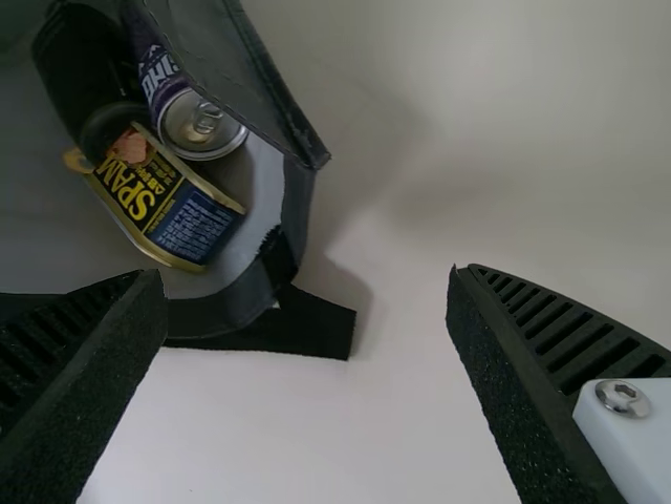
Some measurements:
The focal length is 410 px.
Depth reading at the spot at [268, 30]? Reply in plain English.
In this image, the depth of the spot at [268, 30] is roughly 28.7 centimetres.
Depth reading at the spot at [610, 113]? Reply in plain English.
In this image, the depth of the spot at [610, 113] is roughly 18.5 centimetres.
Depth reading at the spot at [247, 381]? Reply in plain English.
In this image, the depth of the spot at [247, 381] is roughly 23.6 centimetres.
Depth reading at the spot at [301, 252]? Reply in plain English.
In this image, the depth of the spot at [301, 252] is roughly 21.6 centimetres.
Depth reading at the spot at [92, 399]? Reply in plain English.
In this image, the depth of the spot at [92, 399] is roughly 7.7 centimetres.
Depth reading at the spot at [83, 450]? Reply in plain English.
In this image, the depth of the spot at [83, 450] is roughly 7.4 centimetres.
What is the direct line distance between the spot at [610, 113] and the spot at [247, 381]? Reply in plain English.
The estimated distance from the spot at [247, 381] to the spot at [610, 113] is 22.8 centimetres.
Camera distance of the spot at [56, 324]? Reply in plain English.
The spot at [56, 324] has a depth from the camera of 8.4 centimetres.
